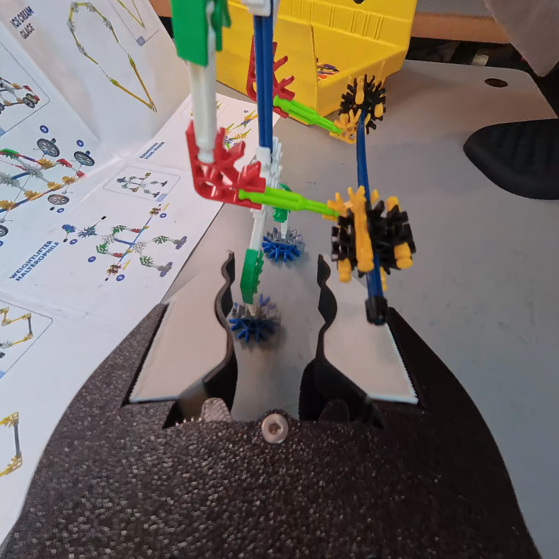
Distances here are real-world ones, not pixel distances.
Please estimate how far the spot at pixel (256, 415) lies from the spot at pixel (49, 82).

Around 355 millimetres.

Camera distance of the spot at pixel (285, 90)?

Roughly 113 millimetres.

Work out how far the spot at pixel (535, 461) is from the camera's viewpoint.

The spot at pixel (535, 461) sits about 134 millimetres away.

Quick one: depth of the spot at pixel (78, 105)?

It's 252 millimetres away.

Camera-to-spot at pixel (252, 147) range?

305 millimetres.

